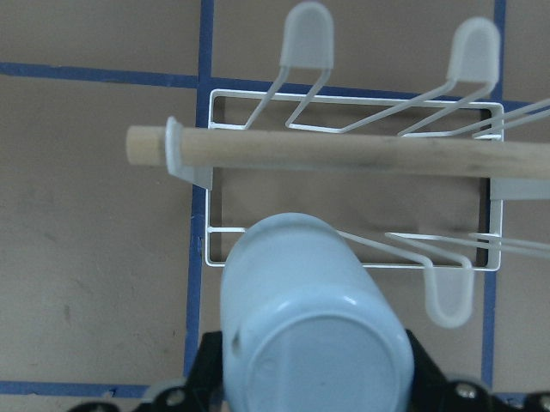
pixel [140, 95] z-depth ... 30.3 centimetres
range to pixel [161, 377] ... 30.4 centimetres
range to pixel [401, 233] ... 31.6 centimetres
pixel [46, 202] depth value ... 29.8 centimetres
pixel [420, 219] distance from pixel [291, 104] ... 13.6 centimetres
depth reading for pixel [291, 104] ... 31.0 centimetres
